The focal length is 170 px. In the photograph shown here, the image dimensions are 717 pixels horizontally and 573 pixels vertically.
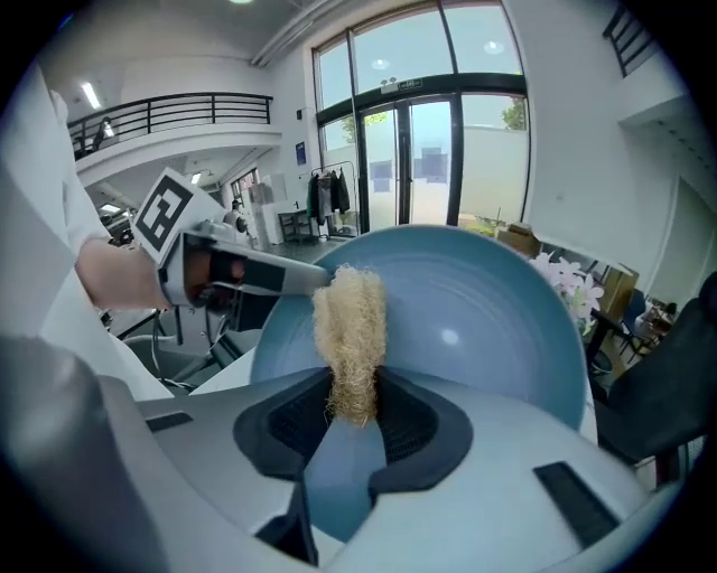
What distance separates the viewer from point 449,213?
219.4cm

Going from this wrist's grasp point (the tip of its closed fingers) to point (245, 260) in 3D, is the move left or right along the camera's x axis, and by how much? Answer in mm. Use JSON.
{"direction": "left", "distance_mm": 77}

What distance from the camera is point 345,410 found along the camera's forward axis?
3.62 inches

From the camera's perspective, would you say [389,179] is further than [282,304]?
Yes

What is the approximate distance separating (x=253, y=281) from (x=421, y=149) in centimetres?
292.6

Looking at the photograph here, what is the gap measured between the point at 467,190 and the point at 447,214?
445 millimetres

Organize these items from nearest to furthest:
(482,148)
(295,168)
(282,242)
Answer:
(482,148) → (295,168) → (282,242)

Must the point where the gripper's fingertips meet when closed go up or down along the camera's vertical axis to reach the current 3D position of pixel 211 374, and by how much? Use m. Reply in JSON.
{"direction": "down", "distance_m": 0.465}

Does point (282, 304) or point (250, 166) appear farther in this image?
point (250, 166)

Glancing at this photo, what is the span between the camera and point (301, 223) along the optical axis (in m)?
3.652

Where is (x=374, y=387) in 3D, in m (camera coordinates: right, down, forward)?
(0.012, 0.065, 0.095)

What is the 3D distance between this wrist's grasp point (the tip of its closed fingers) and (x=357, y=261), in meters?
0.084

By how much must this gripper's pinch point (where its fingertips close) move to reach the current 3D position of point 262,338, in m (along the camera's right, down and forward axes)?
(-0.084, 0.001, 0.042)

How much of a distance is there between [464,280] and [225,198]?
8.083 meters

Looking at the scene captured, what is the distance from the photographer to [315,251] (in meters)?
3.210

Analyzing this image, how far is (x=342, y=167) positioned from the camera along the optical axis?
8.899ft

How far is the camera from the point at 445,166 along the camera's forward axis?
6.381ft

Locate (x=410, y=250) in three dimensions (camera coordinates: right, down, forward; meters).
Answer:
(0.044, -0.027, 0.131)

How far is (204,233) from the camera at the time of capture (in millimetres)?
99

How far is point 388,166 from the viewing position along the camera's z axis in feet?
7.902

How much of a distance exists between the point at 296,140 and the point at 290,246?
2.310 meters

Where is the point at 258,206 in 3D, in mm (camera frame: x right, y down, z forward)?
(-2436, -1923, 3662)

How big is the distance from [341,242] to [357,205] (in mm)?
842

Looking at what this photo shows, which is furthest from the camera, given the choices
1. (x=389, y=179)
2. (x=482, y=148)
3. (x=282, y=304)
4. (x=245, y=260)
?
(x=389, y=179)

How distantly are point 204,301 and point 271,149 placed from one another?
497.8 cm

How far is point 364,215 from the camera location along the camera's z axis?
3067 mm

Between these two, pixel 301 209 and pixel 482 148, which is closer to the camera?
pixel 482 148
